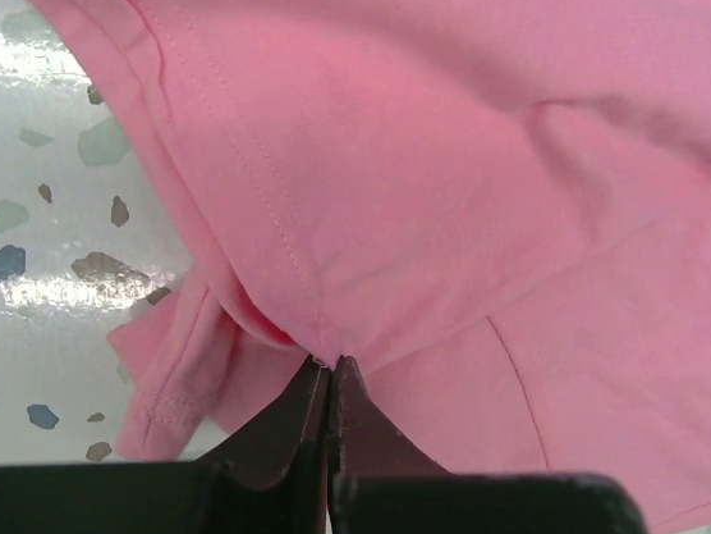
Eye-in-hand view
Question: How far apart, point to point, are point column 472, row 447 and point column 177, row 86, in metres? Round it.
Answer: About 0.16 metres

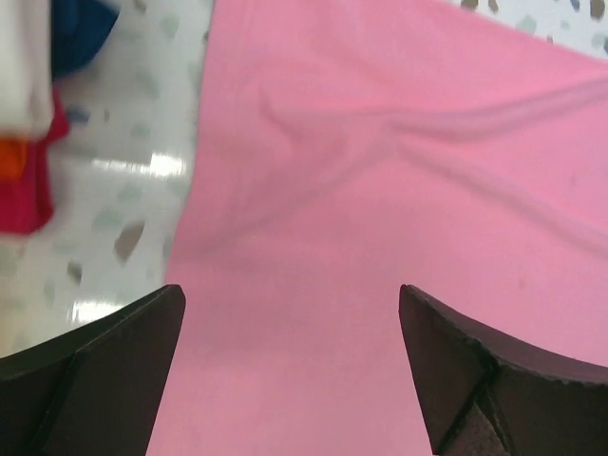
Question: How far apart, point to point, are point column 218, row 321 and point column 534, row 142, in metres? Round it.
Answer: About 0.27 metres

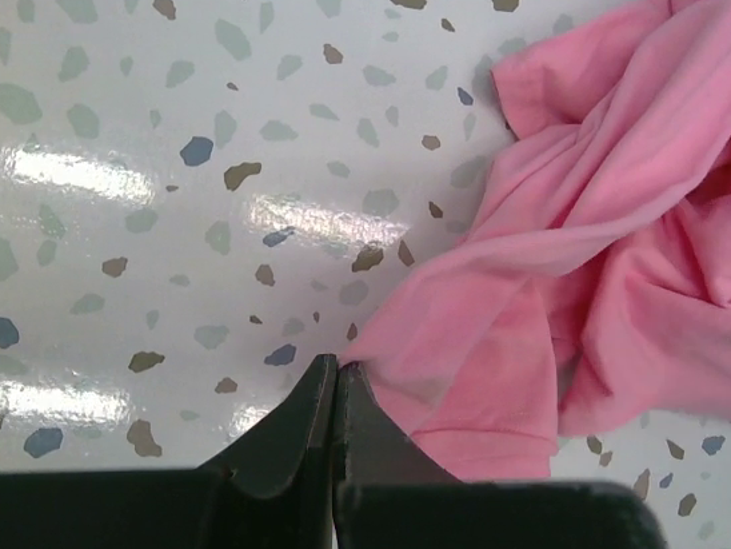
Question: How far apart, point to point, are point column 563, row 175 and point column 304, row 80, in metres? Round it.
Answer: About 0.13 metres

